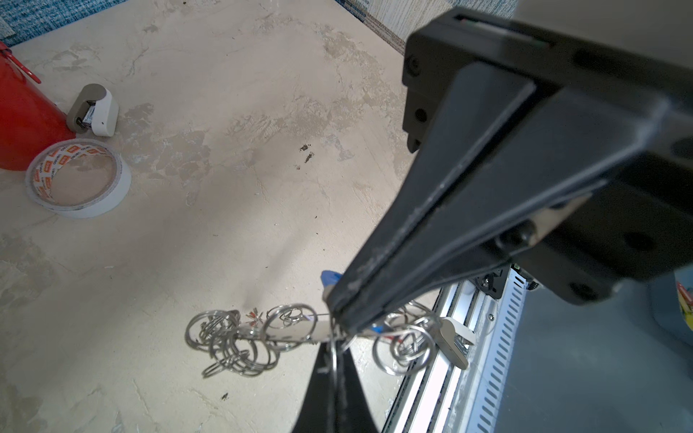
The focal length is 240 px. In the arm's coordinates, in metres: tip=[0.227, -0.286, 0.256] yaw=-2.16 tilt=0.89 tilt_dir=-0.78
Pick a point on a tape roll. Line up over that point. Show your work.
Tape roll: pixel (79, 178)
Spot straight below the gripper: (287, 329)
Gap right in the image ≈ -0.274 m
Gap up in the image ≈ 0.169 m
Image right, in the arm's axes = (cos(yaw), sin(yaw)) = (cos(-2.16), sin(-2.16)) = (-0.556, -0.831)
Image up, in the arm's axes = (-sin(yaw), cos(yaw)) = (0.831, -0.556)
Move = gap right * image right + gap up * image up = -0.274 * (-0.556, -0.831) + 0.169 * (0.831, -0.556) = (0.293, 0.134) m
Target = tip + move = (0.227, -0.286) + (0.293, 0.134) = (0.520, -0.152) m
Distance to move = sqrt(0.293^2 + 0.134^2) = 0.322 m
Lined up before moving (within 0.02 m)? 0.322 >= 0.02, so no
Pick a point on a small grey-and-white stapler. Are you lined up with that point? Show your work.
Small grey-and-white stapler: pixel (93, 110)
Spot straight below the gripper: (287, 329)
Gap right in the image ≈ -0.273 m
Gap up in the image ≈ 0.254 m
Image right, in the arm's axes = (cos(yaw), sin(yaw)) = (cos(-2.16), sin(-2.16)) = (-0.556, -0.831)
Image up, in the arm's axes = (-sin(yaw), cos(yaw)) = (0.831, -0.556)
Move = gap right * image right + gap up * image up = -0.273 * (-0.556, -0.831) + 0.254 * (0.831, -0.556) = (0.363, 0.086) m
Target = tip + move = (0.227, -0.286) + (0.363, 0.086) = (0.590, -0.200) m
Distance to move = sqrt(0.363^2 + 0.086^2) = 0.373 m
Lined up (within 0.02 m)? 0.373 >= 0.02, so no
